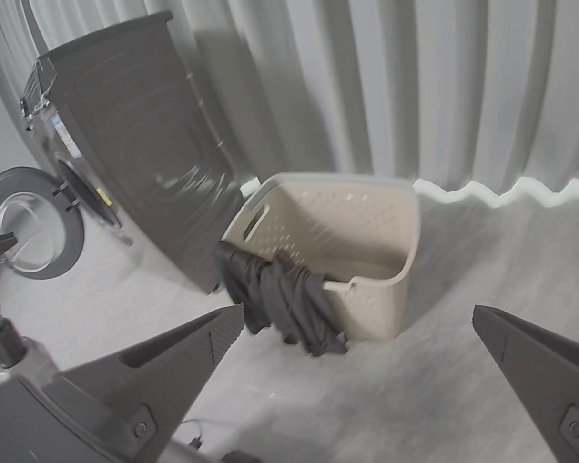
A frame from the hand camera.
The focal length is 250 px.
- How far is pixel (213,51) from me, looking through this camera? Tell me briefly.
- 743 millimetres from the camera.
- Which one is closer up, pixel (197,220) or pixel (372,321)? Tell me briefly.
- Pixel (372,321), it seems.
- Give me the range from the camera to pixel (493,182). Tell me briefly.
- Roughly 683 millimetres from the viewpoint.
